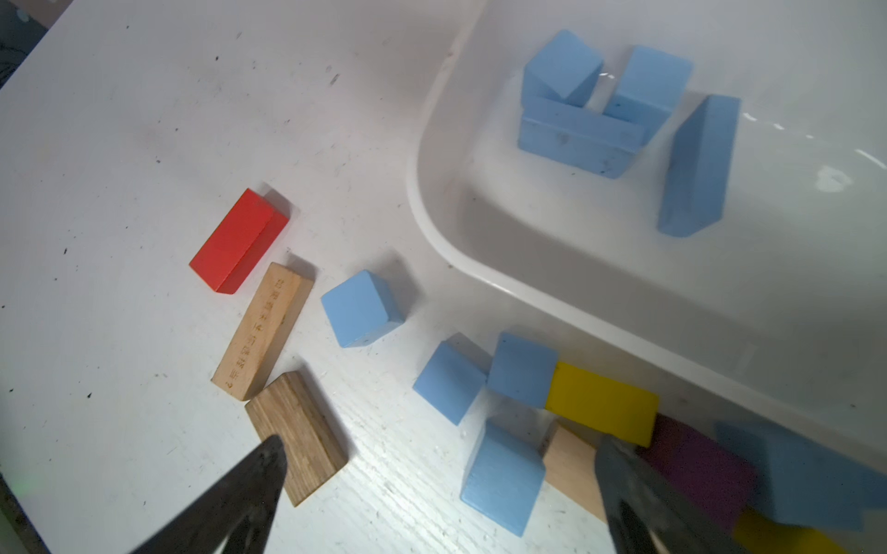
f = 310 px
Tell me: right or left, which direction moves the gripper toward the long blue building block near [577, 137]? right
Down or up in the picture: which way must the long blue building block near [577, 137] go to end up at the blue cube near [451, 382]? down
